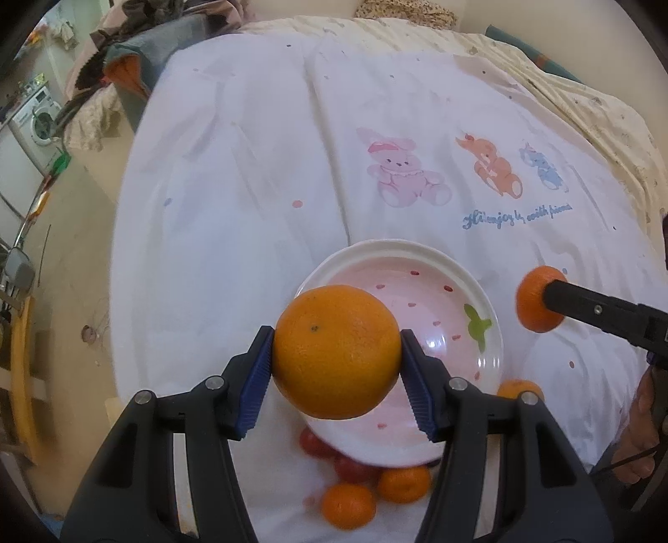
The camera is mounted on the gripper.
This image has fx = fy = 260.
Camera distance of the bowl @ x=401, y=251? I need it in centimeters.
24.2 centimetres

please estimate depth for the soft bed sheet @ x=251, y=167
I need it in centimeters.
28.2 centimetres

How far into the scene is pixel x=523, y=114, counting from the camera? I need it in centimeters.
45.6 centimetres

